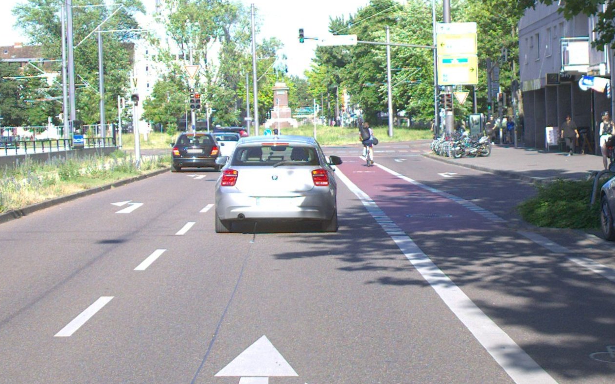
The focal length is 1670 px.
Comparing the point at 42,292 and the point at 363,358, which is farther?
the point at 42,292

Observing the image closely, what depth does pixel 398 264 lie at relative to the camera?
61.0ft

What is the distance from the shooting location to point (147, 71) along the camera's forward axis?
54.7m

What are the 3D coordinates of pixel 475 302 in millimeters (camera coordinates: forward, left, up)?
(14612, -1469, -965)

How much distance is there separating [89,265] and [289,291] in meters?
3.70

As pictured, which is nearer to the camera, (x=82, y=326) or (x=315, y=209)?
(x=82, y=326)

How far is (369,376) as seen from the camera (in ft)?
33.5

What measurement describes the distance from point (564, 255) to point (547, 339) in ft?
26.6

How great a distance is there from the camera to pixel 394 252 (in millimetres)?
20174

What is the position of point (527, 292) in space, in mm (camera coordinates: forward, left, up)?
(15539, -2053, -937)

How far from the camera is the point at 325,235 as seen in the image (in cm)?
2341

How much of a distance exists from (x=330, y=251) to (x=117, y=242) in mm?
2922

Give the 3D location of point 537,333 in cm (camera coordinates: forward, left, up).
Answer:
(1252, -173, -105)

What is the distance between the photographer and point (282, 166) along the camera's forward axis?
2304cm

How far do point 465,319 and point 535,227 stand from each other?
11.8 metres

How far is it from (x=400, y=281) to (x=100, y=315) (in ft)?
13.5

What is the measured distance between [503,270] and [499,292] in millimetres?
2418

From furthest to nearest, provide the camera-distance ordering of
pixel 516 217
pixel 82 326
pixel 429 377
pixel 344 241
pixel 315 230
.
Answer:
pixel 516 217
pixel 315 230
pixel 344 241
pixel 82 326
pixel 429 377

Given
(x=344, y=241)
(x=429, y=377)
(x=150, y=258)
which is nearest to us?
(x=429, y=377)

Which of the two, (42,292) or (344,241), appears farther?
(344,241)

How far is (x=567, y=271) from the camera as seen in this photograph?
17795mm

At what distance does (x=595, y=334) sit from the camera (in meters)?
12.4

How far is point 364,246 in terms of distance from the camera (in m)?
21.4
